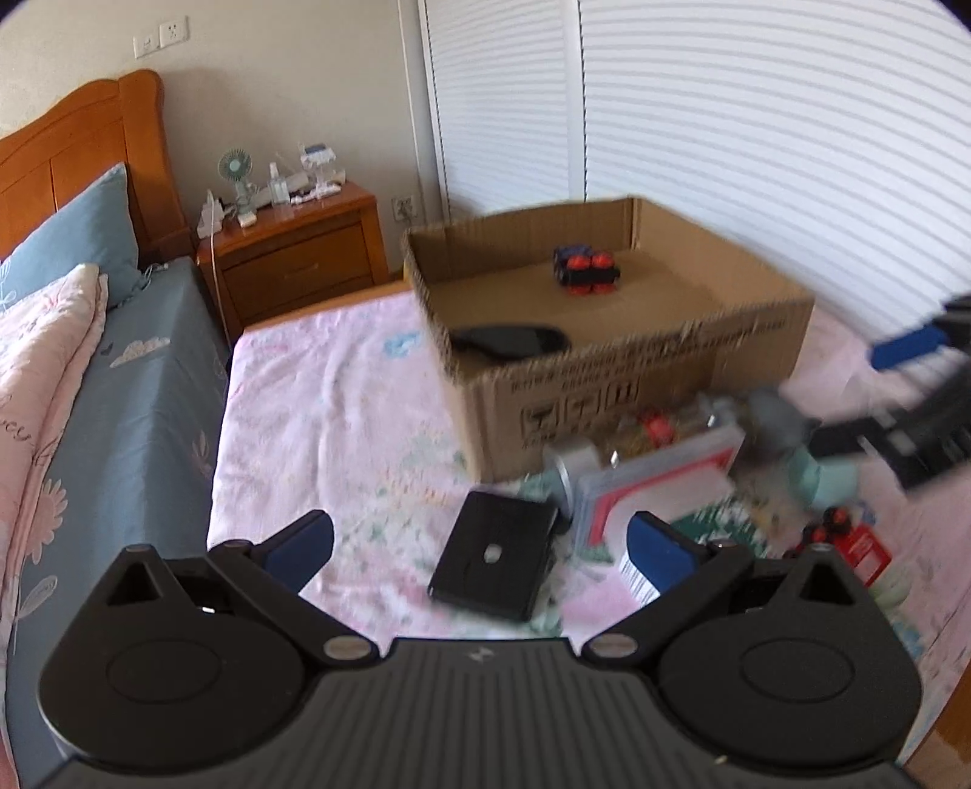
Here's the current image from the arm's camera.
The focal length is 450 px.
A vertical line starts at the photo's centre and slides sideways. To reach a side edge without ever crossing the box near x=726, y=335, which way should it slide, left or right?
Left.
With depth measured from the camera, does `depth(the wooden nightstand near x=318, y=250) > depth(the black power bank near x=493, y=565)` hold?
Yes.
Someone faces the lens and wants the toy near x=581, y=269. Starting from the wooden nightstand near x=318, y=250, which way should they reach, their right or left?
Left.
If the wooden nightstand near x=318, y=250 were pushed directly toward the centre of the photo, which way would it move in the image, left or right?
Right.
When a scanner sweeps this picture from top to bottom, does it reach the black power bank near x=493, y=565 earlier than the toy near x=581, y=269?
No.
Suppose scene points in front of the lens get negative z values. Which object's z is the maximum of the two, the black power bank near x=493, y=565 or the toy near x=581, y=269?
The black power bank.
